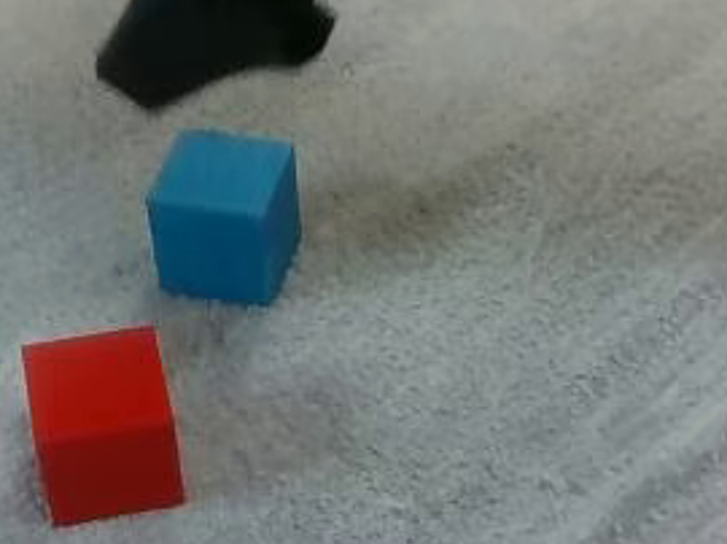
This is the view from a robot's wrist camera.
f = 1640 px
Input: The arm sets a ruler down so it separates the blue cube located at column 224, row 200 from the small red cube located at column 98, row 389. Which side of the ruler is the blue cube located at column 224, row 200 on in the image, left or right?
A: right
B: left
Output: A
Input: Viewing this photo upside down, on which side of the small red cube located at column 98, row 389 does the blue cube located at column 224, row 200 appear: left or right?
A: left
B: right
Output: A
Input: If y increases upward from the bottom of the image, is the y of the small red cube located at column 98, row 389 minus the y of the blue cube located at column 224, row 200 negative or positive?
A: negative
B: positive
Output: A
